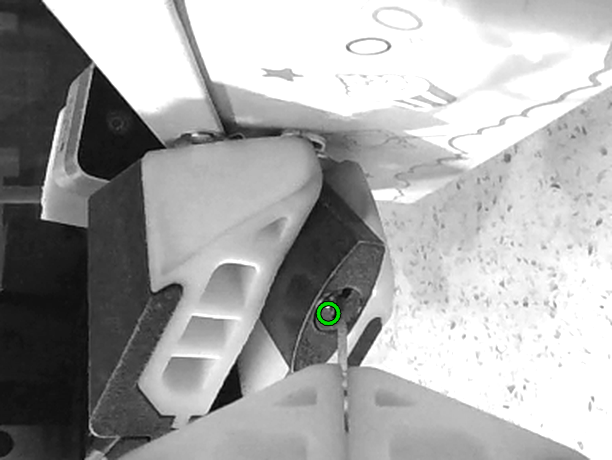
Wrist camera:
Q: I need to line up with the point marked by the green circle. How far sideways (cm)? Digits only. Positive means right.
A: -0.4
